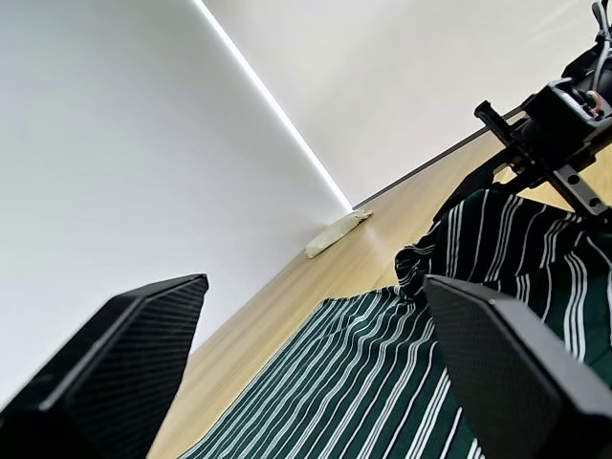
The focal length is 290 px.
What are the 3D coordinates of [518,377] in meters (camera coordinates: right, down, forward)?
(0.040, 0.024, 0.055)

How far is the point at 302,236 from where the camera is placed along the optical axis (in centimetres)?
98.2

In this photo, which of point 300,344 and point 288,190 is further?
point 288,190

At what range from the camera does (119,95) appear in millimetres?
762

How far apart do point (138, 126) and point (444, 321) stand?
912mm

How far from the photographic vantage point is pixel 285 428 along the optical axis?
0.950ft

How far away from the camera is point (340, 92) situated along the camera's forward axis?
92.6 centimetres

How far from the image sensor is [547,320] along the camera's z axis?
0.666ft

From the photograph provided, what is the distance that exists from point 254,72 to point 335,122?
1.134 feet

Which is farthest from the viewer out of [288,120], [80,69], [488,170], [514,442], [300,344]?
[288,120]

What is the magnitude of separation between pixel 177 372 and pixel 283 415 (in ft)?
0.897

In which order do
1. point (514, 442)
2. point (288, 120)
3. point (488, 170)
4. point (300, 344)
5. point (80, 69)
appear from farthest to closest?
point (288, 120) > point (80, 69) > point (300, 344) > point (488, 170) > point (514, 442)

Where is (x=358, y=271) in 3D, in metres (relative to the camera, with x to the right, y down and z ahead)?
(0.091, 0.042, 0.534)

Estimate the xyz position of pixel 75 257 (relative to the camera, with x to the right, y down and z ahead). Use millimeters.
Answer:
(-507, 20, 628)

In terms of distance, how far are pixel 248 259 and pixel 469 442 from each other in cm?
74.3

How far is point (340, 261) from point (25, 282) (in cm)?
64.1

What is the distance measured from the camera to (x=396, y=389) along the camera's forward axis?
24.1 centimetres

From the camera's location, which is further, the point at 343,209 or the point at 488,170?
the point at 343,209

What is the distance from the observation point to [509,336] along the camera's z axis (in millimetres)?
58

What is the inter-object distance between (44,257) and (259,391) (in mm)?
553

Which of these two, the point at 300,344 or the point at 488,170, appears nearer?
the point at 488,170

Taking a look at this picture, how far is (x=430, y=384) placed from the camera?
0.223 metres

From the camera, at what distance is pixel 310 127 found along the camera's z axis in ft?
3.413
